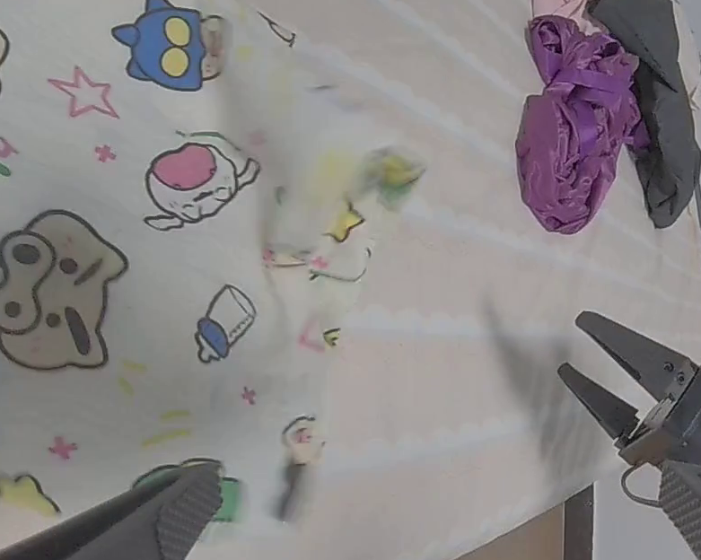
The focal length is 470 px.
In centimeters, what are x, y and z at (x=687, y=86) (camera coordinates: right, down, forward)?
(86.5, -50.6, 94.6)

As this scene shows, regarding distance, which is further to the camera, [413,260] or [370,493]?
[413,260]

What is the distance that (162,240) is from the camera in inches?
6.53

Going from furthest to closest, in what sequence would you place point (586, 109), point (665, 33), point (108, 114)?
1. point (665, 33)
2. point (586, 109)
3. point (108, 114)

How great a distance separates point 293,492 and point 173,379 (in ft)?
0.28

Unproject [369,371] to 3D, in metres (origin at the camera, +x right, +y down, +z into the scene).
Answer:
(0.010, 0.052, 0.264)

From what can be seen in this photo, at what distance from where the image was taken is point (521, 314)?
0.38 metres

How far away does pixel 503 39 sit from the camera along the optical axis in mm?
417

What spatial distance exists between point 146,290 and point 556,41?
491 millimetres

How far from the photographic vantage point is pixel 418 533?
0.898 feet

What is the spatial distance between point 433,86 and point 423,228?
116 millimetres

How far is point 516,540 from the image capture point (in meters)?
1.07

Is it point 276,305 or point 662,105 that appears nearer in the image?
point 276,305

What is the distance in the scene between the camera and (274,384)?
7.56 inches

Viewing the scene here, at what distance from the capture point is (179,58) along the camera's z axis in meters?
0.19

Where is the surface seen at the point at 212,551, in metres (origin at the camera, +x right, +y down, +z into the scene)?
(-0.065, 0.120, 0.193)

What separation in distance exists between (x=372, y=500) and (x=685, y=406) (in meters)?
0.19

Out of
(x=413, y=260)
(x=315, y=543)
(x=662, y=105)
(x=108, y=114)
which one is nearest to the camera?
(x=108, y=114)

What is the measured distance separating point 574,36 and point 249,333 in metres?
0.49

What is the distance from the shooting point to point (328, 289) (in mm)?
219

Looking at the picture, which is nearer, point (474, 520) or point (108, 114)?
point (108, 114)

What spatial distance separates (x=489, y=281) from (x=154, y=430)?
0.888 feet

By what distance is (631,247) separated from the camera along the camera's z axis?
592mm
